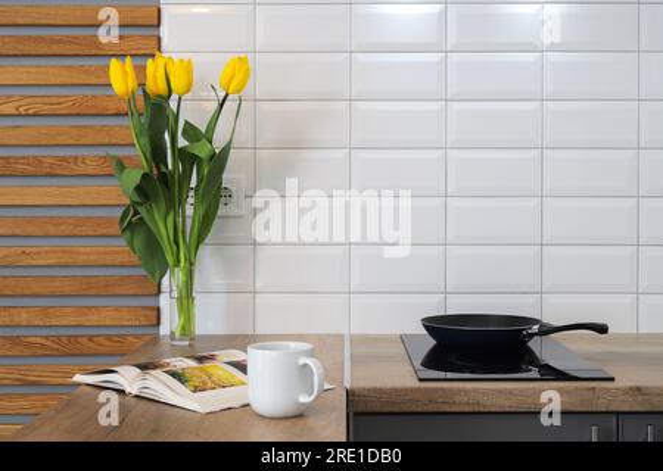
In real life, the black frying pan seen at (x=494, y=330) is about 1.2ft long.
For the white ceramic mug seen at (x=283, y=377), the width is 0.4ft.
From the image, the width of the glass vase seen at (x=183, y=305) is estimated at 0.2ft.
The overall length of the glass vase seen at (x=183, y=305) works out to 0.6ft.
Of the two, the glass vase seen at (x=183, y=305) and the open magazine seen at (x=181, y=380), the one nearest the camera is the open magazine.
